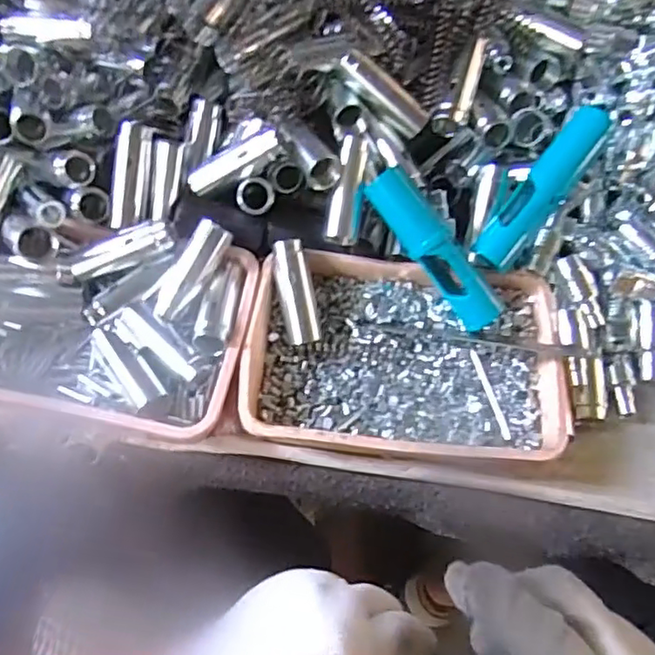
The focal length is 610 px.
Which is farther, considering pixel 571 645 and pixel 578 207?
pixel 578 207

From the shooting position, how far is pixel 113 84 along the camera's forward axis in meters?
0.433

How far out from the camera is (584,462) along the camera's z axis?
407 mm

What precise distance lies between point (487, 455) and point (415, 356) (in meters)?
0.079

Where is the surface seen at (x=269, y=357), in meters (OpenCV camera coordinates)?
(-0.039, 0.020, 0.412)

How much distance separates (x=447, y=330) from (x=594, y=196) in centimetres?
15.2

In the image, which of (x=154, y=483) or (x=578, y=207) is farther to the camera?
(x=578, y=207)

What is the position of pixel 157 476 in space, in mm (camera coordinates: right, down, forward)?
(-111, 97, 399)

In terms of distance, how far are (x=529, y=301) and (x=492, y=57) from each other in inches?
6.84

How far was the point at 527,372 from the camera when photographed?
0.412m

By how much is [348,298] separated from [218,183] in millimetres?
120

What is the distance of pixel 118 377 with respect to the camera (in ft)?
1.257

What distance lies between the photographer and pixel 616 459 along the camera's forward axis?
0.410 metres

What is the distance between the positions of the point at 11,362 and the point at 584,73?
17.64 inches

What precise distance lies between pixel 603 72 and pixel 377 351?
0.260 metres

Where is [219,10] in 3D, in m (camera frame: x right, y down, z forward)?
(-0.070, -0.207, 0.400)

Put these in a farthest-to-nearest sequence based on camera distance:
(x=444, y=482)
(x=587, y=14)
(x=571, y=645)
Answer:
(x=587, y=14) → (x=444, y=482) → (x=571, y=645)

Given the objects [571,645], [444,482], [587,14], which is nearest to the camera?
[571,645]

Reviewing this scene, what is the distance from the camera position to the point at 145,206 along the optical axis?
1.387 feet

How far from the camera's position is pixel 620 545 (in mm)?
393

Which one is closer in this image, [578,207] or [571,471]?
[571,471]

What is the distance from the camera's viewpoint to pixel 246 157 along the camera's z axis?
403mm

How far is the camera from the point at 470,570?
245mm
